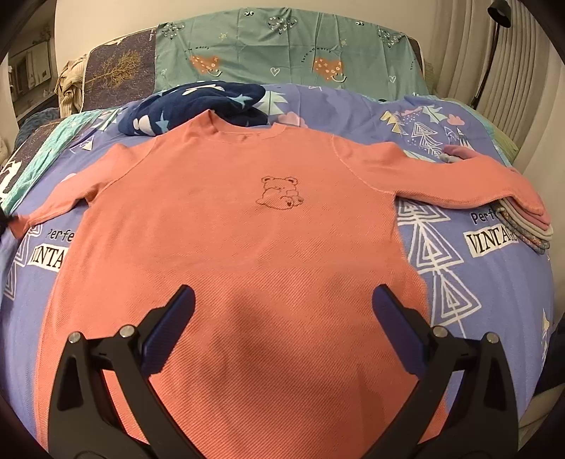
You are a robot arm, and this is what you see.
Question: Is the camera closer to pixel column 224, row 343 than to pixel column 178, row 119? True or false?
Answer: true

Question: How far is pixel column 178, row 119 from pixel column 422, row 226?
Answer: around 17.3 in

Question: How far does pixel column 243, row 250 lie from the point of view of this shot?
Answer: around 7.3 in

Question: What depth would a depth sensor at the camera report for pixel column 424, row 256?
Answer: around 7.5 in

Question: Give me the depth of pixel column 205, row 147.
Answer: around 11.6 in

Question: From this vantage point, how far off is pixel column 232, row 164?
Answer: around 10.7 in

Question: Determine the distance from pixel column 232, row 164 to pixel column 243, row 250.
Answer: around 5.3 in

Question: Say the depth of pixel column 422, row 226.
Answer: around 8.4 in

